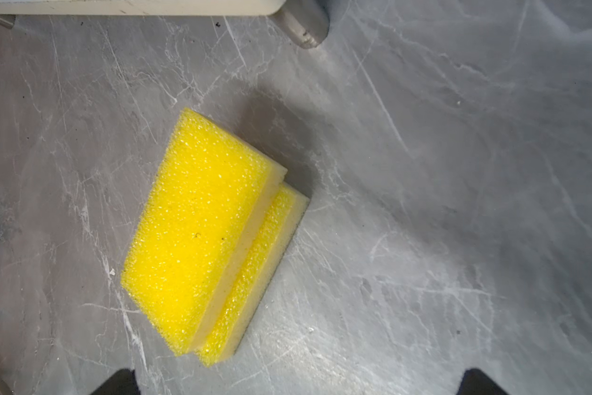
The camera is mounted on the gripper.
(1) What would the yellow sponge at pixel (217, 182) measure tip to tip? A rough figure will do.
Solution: 4 inches.
